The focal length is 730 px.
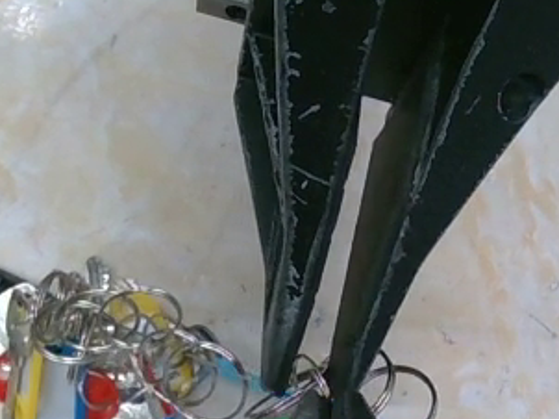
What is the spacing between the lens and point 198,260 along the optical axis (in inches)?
12.07

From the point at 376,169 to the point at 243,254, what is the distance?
147mm

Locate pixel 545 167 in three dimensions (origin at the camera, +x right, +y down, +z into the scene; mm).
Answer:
(137, -22, 367)

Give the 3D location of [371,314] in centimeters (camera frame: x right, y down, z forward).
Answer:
(1.9, 2.2, 14.8)

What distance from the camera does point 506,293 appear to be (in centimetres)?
34.5

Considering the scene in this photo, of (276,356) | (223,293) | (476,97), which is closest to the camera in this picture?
(476,97)

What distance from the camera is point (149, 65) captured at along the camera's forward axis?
32.0 centimetres

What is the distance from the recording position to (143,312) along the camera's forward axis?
0.953ft

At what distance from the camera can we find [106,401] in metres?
0.28

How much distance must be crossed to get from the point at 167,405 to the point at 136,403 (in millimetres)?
12

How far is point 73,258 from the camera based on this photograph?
11.53 inches

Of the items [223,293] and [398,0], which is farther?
[223,293]

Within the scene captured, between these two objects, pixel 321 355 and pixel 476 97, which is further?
pixel 321 355

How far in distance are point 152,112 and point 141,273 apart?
0.222ft

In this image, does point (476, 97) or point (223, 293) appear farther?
point (223, 293)

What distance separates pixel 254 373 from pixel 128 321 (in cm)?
5.7

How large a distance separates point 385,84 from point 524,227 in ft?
0.73

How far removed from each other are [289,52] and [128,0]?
218 mm

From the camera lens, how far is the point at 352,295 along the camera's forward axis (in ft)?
0.54

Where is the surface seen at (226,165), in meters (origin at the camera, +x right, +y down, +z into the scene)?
(-0.022, -0.018, 0.319)

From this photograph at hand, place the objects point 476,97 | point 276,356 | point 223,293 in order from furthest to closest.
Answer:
point 223,293 > point 276,356 > point 476,97

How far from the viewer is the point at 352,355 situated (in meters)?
0.15

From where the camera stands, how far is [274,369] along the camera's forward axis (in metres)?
0.15
